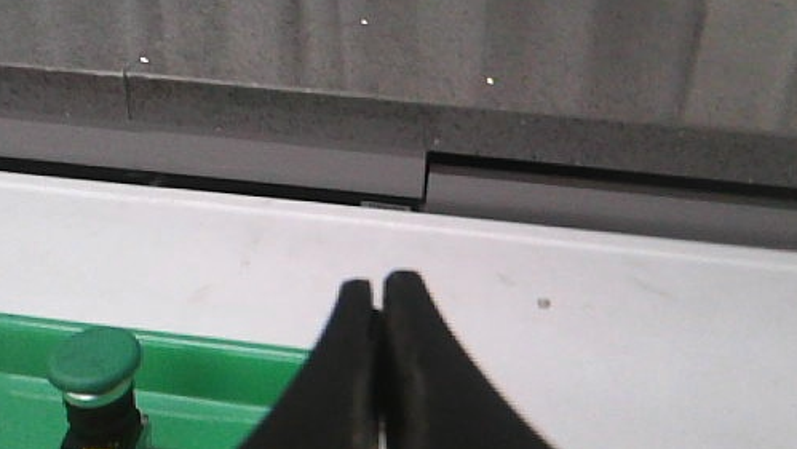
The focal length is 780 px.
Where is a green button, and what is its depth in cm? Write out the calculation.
Pixel: (96, 358)
Edges: (50, 361), (139, 361)
Size in pixels = 139 - 50 = 89 px
Physical size ≈ 3.7 cm
Depth = focal length × physical size / size in pixels = 780 × 3.7 / 89 = 32.4 cm
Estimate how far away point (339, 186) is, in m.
0.613
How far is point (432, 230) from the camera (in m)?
0.580
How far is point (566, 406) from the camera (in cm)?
43.4
